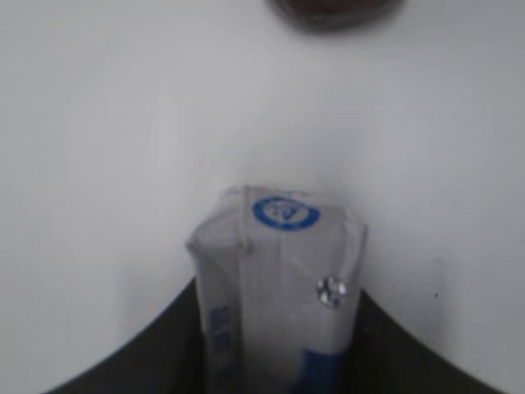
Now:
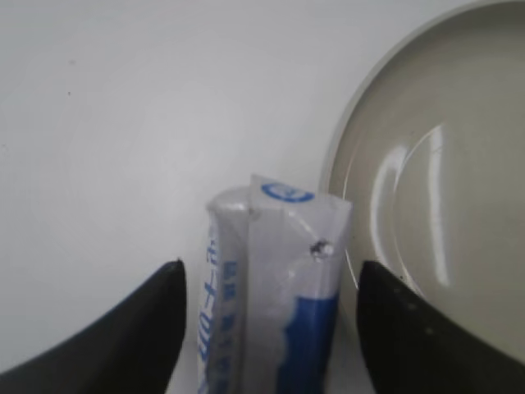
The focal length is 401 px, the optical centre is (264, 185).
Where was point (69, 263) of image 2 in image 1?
out of view
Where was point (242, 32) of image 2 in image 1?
out of view
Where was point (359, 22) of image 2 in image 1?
out of view
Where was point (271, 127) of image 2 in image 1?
out of view
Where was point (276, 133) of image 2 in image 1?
out of view
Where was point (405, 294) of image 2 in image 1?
on the gripper
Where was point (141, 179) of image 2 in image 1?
out of view
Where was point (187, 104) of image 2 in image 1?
out of view
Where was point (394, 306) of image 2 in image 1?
on the gripper
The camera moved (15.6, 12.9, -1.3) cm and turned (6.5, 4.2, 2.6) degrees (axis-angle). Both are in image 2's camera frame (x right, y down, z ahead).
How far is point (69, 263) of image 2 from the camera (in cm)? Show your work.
Match in image 1: out of view, so can't triangulate
Depth by eye ≈ 17.7 cm
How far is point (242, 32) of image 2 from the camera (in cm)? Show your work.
Match in image 1: out of view, so can't triangulate
Depth by eye ≈ 19.3 cm
